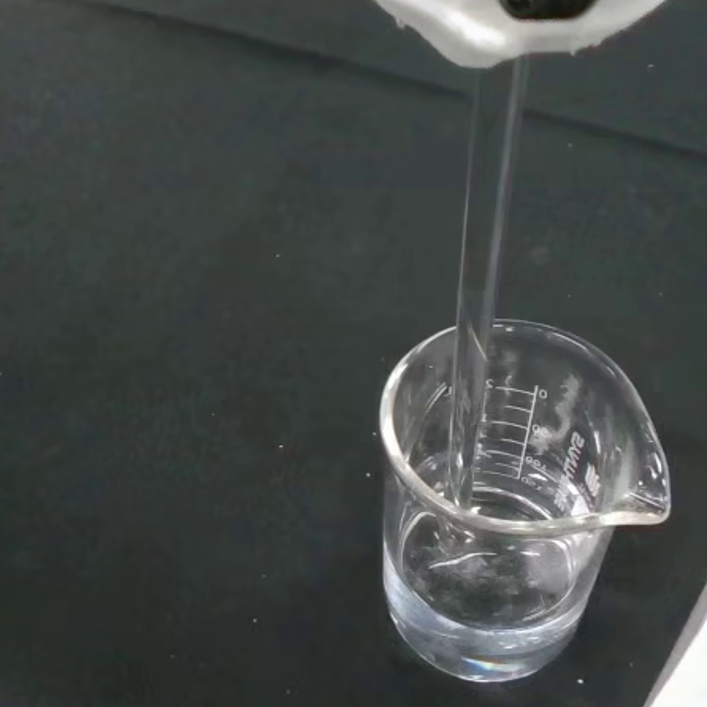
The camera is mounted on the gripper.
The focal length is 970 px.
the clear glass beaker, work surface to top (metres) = 0.100
